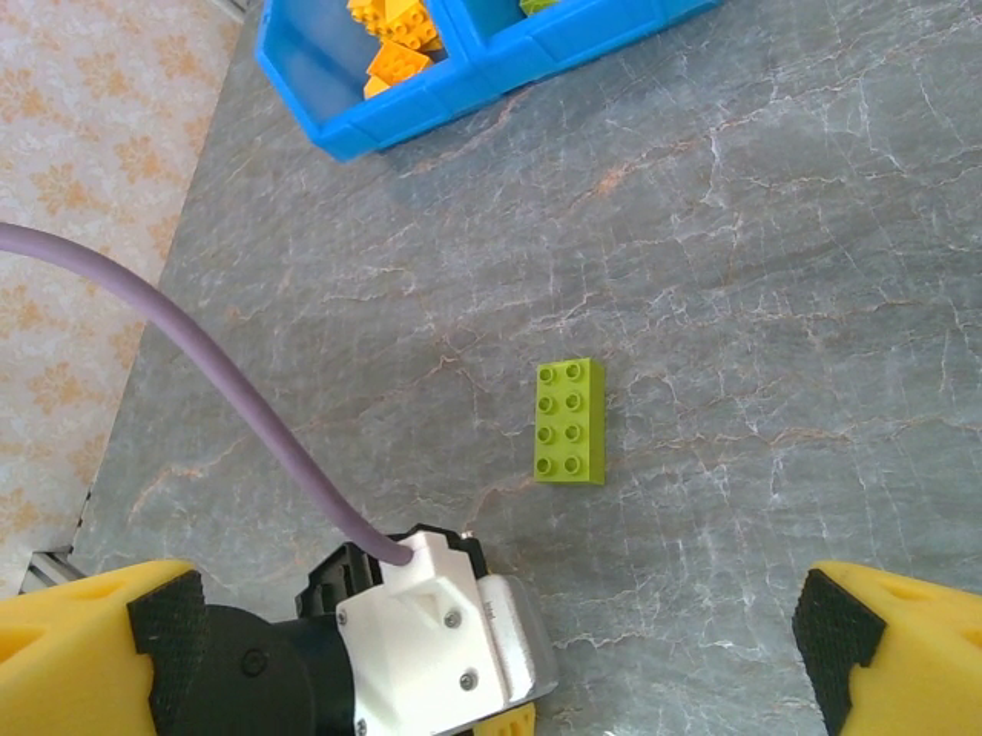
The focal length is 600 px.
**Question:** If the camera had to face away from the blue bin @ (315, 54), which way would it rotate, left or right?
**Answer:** Right.

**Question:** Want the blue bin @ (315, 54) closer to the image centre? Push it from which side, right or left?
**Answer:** Left.

